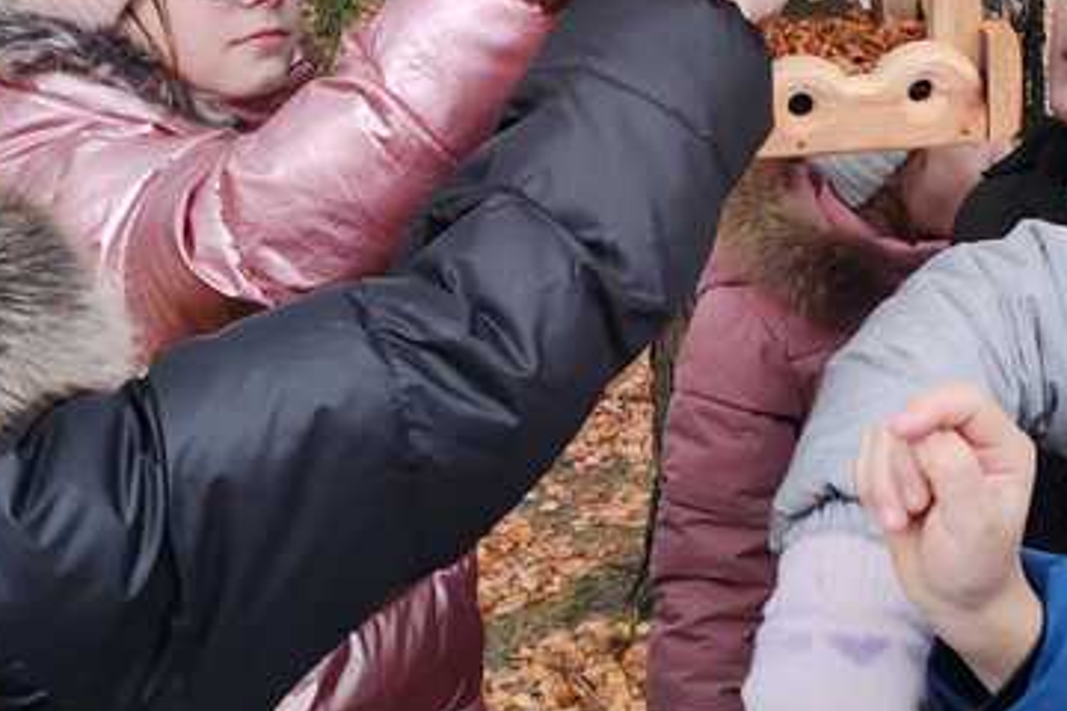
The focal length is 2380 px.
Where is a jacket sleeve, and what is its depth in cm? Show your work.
Location: (371, 392)
Edges: (34, 676), (763, 54)
Apparent span = sqrt((763 - 34)^2 + (676 - 54)^2) = 958 px
Real span: about 45.6 cm
Depth = focal length * real span / apparent span = 2380 * 45.6 / 958 = 113.3 cm
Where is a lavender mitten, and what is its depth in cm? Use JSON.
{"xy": [840, 682], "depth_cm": 127.3}
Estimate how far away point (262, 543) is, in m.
1.103
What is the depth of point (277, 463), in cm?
110.4
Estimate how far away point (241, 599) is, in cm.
110.3
